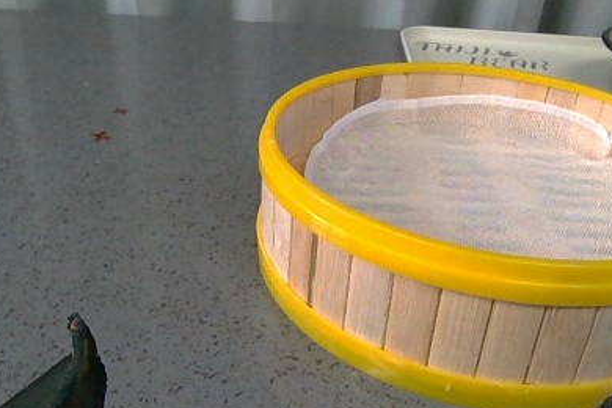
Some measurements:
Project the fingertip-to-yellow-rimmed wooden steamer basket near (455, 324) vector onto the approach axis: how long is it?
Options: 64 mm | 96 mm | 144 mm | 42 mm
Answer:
96 mm
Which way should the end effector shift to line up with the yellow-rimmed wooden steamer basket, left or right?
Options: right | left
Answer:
right
